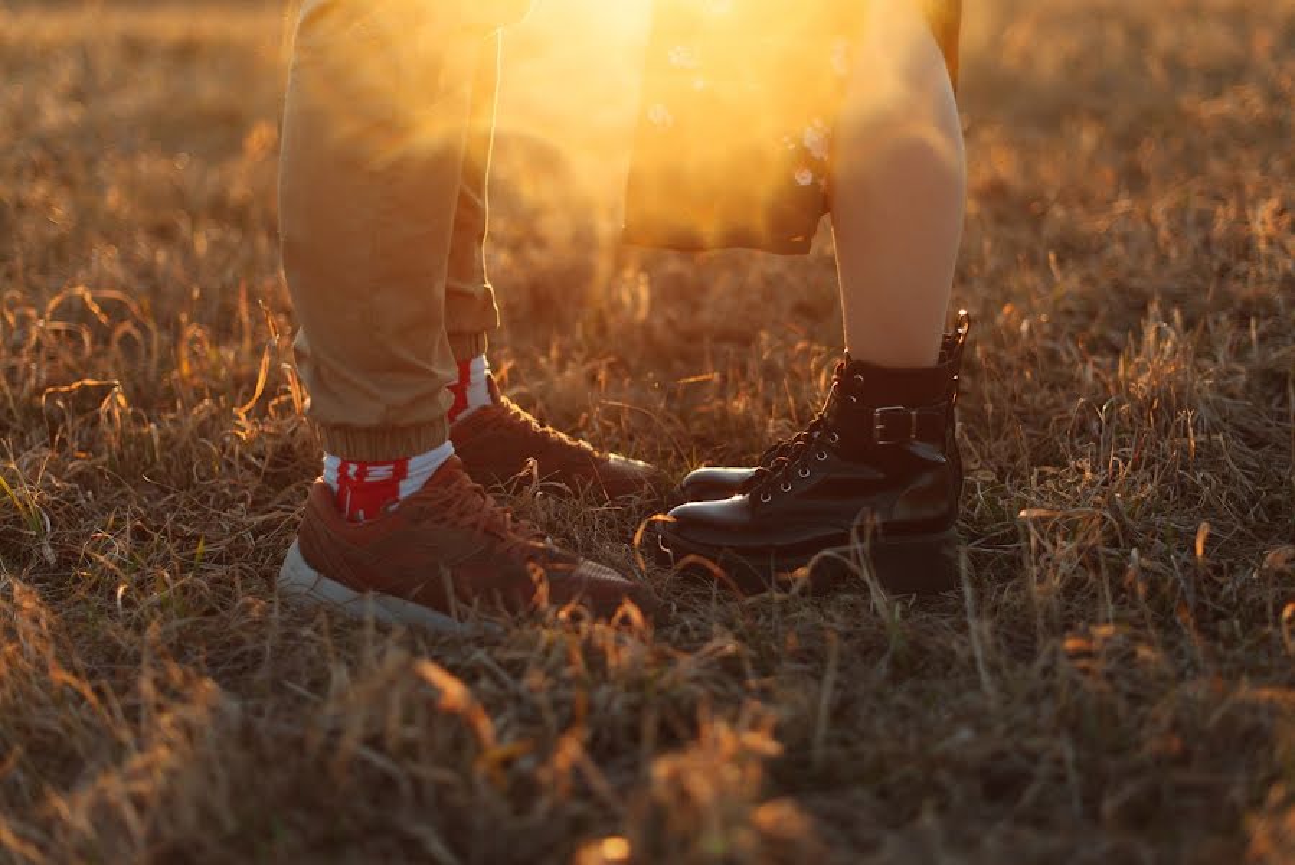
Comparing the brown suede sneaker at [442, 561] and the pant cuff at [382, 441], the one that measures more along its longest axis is the brown suede sneaker.
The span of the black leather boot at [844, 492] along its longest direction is 0.27 meters.
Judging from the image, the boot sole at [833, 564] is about 0.25 meters long.
